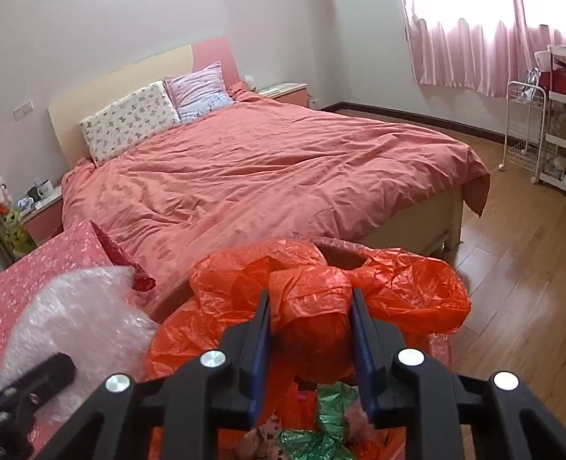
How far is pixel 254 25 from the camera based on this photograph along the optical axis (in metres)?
2.368

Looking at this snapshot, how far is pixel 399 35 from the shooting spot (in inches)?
83.97

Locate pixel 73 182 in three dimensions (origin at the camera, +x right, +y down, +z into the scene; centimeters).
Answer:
(-132.8, -28.6, 169.1)

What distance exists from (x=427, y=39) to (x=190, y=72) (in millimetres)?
1808

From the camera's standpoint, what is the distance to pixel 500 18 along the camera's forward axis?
4.378 ft

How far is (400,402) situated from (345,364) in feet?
0.126

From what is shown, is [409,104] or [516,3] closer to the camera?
[516,3]

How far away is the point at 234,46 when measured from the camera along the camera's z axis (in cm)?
236.7

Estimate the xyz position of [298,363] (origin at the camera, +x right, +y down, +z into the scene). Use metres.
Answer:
(0.004, 0.044, 0.100)

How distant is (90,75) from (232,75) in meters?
1.149

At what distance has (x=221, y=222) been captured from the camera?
2.856 ft

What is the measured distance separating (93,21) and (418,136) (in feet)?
7.717

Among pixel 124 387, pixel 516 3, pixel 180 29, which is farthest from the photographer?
pixel 180 29

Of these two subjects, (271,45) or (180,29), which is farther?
(271,45)

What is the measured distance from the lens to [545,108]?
1.151m

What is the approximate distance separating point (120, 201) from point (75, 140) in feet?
3.848

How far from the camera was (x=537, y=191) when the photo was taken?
4.435ft

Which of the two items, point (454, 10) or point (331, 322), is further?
point (454, 10)

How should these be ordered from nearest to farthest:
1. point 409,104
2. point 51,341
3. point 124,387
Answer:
point 124,387 < point 51,341 < point 409,104

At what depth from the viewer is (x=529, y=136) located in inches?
61.79

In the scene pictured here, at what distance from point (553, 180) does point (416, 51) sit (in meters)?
1.424

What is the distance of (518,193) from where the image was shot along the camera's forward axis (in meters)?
1.384

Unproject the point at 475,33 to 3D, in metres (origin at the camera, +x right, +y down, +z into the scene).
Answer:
(1.252, -1.317, 1.551)
